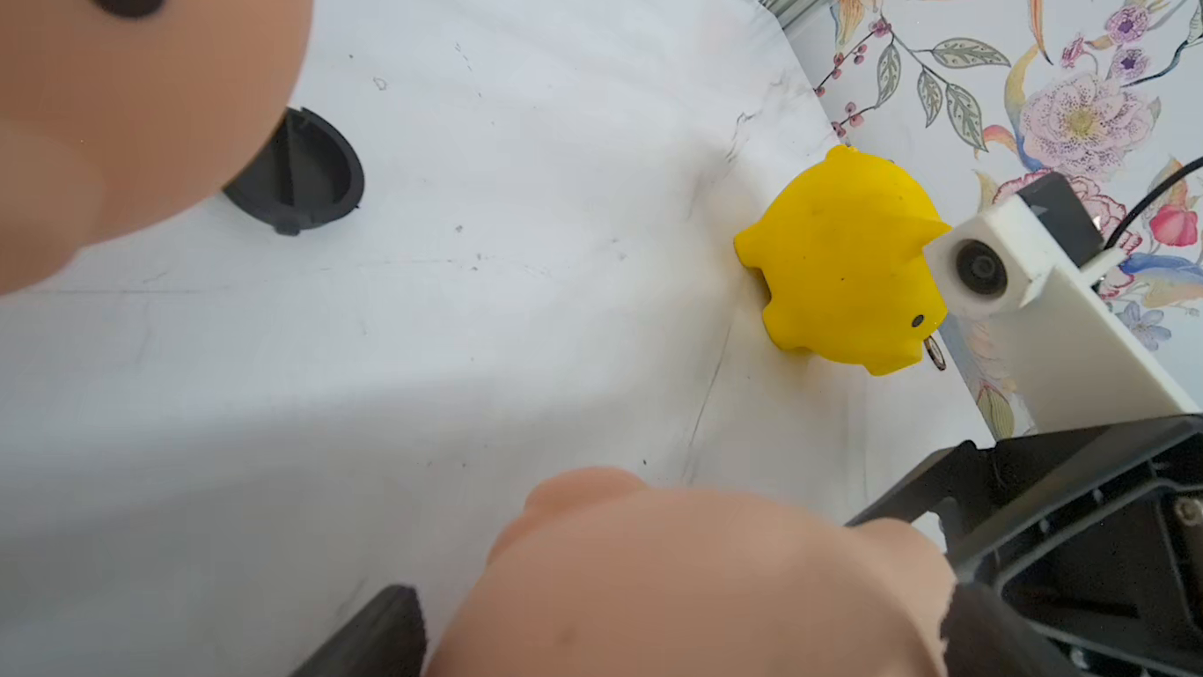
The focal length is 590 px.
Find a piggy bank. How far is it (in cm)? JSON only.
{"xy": [685, 665], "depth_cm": 7.1}
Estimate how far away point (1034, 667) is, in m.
0.075
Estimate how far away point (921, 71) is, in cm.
74.2
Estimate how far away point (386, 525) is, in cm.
13.6
